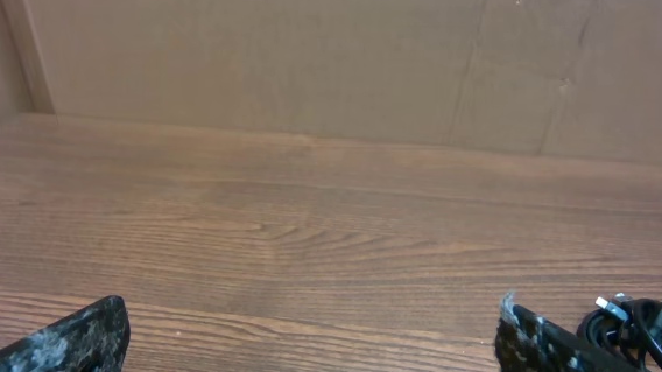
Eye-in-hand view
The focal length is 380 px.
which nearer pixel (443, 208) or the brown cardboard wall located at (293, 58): Pixel (443, 208).
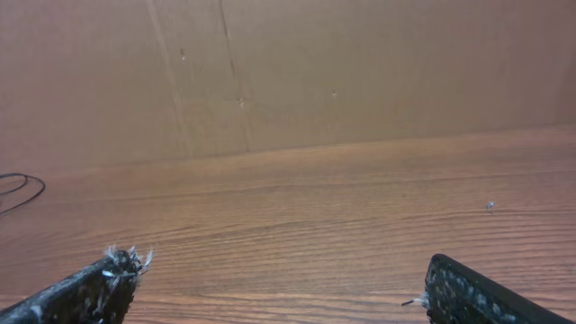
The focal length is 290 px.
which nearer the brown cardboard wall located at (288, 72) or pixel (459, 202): Pixel (459, 202).
